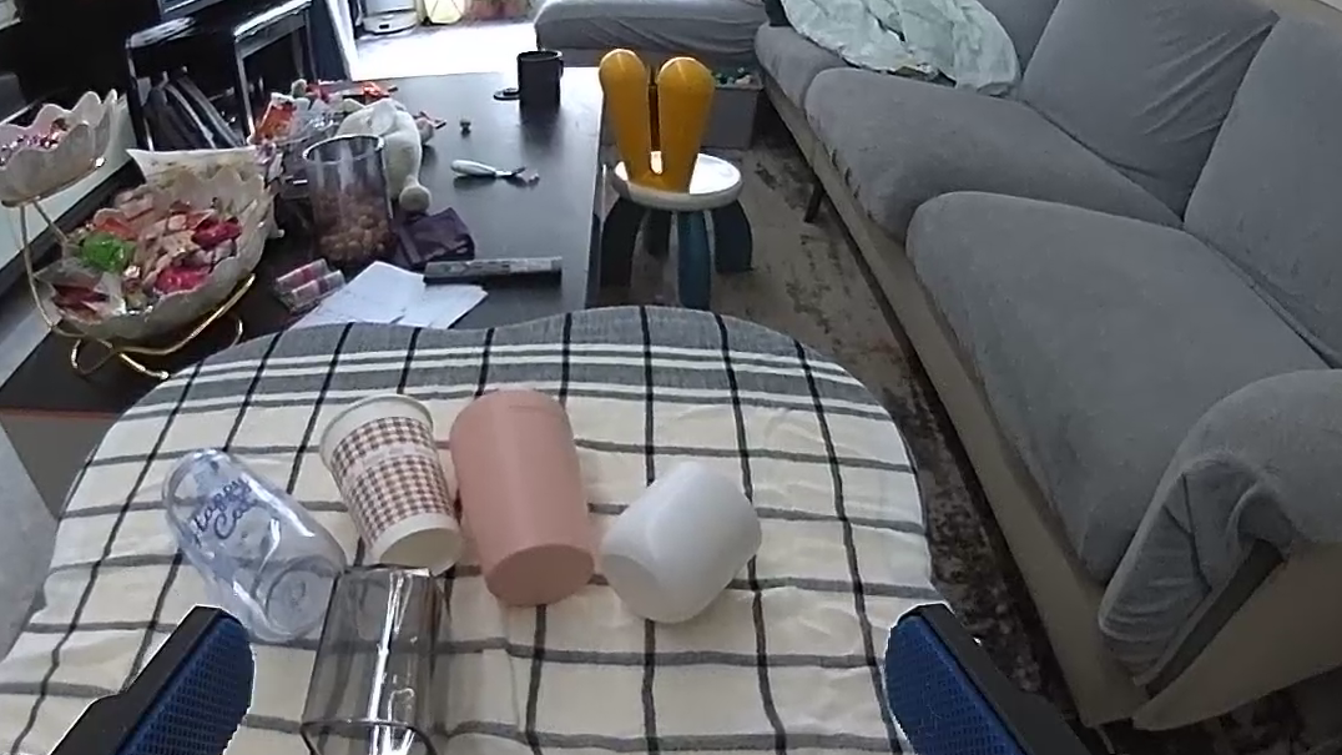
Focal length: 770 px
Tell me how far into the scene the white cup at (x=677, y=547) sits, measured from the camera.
That's 367 mm.
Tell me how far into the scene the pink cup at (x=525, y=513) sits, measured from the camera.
That's 389 mm.
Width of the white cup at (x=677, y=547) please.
roughly 82 mm
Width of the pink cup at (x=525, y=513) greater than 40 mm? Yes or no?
yes
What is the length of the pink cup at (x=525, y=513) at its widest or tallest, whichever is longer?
Estimated 122 mm.
